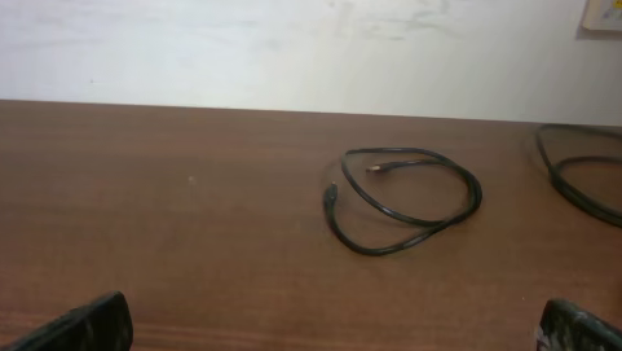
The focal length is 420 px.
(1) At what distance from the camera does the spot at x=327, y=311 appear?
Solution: From the viewpoint of this photo, the spot at x=327, y=311 is 31 cm away.
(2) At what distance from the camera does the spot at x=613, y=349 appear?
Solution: From the viewpoint of this photo, the spot at x=613, y=349 is 7 cm away.
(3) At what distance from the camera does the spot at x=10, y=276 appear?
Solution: From the viewpoint of this photo, the spot at x=10, y=276 is 34 cm away.
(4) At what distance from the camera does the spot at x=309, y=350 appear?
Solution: From the viewpoint of this photo, the spot at x=309, y=350 is 28 cm away.
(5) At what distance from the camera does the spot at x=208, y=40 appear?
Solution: From the viewpoint of this photo, the spot at x=208, y=40 is 58 cm away.
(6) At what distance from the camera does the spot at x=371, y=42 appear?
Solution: From the viewpoint of this photo, the spot at x=371, y=42 is 56 cm away.
